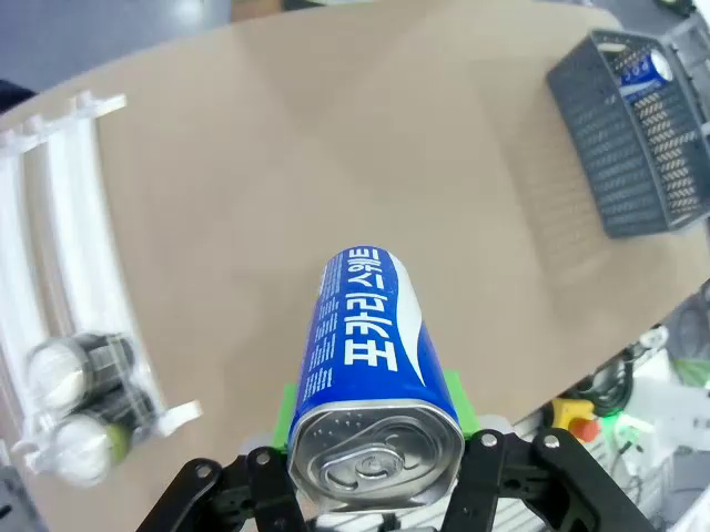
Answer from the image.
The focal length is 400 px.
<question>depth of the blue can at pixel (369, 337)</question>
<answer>The camera sees the blue can at pixel (369, 337) at a depth of 128 mm.</answer>
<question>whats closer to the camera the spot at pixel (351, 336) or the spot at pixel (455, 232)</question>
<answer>When the spot at pixel (351, 336) and the spot at pixel (455, 232) are compared by distance to the camera, the closer is the spot at pixel (351, 336).</answer>
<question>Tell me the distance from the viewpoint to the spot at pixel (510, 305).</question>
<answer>The estimated depth of the spot at pixel (510, 305) from the camera is 473 mm.</answer>
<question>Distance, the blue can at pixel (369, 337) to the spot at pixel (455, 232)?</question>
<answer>The Euclidean distance from the blue can at pixel (369, 337) to the spot at pixel (455, 232) measures 361 mm.</answer>
